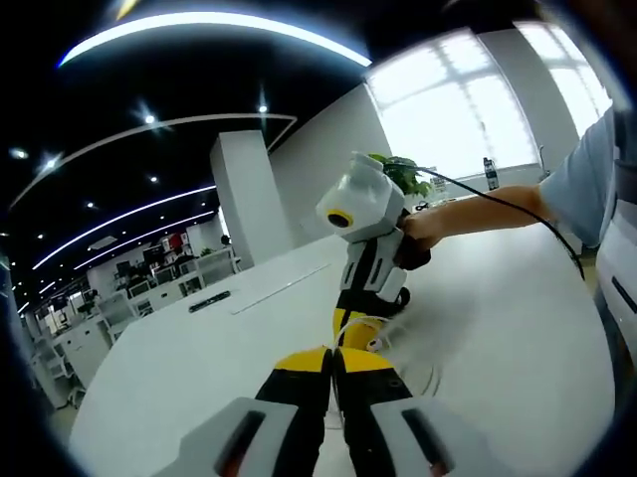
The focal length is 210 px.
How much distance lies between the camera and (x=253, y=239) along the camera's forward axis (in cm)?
271.2

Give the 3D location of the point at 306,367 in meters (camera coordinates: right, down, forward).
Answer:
(-0.010, 0.053, 0.085)

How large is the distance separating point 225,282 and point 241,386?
78.4 cm

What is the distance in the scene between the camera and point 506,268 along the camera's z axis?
0.721 ft

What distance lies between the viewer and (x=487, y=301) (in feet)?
0.59

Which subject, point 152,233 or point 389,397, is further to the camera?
point 152,233

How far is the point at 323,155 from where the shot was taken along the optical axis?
2.84 meters

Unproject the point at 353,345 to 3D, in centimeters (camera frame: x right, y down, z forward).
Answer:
(2.3, 8.6, 17.8)

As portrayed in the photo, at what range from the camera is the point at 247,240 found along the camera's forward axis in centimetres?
265.6

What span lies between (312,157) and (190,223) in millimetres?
3565

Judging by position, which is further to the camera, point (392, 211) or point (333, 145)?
point (333, 145)

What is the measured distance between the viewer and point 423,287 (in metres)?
0.28

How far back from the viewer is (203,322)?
0.41 m

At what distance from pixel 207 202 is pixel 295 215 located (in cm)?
240.6

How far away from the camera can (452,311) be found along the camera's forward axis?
0.641 feet

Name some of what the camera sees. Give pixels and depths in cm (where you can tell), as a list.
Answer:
- cable (360, 318)
- table (200, 348): 28.0 cm

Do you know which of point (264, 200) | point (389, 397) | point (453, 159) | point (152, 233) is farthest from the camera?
point (152, 233)

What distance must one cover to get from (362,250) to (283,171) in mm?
3726
